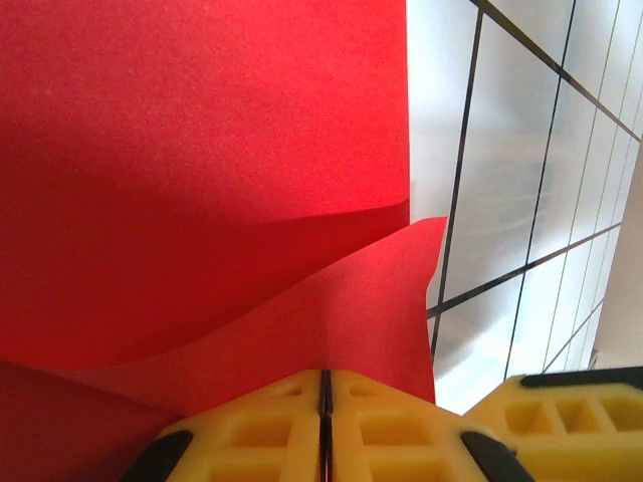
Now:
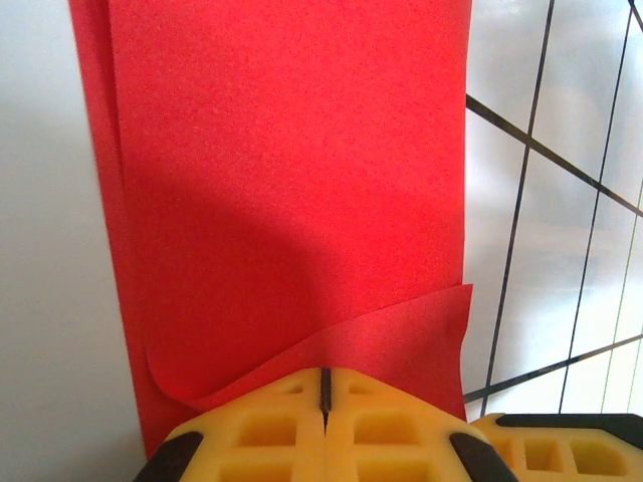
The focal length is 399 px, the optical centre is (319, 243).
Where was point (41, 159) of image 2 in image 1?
out of view
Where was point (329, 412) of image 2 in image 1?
on the gripper
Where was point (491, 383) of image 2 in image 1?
[444, 299]
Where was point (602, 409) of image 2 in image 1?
[555, 311]
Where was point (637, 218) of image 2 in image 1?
[597, 112]
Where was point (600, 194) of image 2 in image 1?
[561, 82]
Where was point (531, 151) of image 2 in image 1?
[485, 17]
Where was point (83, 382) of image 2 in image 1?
out of view
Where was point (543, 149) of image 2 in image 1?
[499, 16]
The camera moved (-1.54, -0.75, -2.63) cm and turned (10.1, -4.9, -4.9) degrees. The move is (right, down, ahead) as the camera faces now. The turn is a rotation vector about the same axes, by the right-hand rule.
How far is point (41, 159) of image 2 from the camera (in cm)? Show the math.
In image 1: out of view, so can't triangulate
Estimated depth ≈ 5.5 cm
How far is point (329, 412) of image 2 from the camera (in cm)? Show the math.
In image 1: it moves with the camera, so can't triangulate
Estimated depth ≈ 7.0 cm
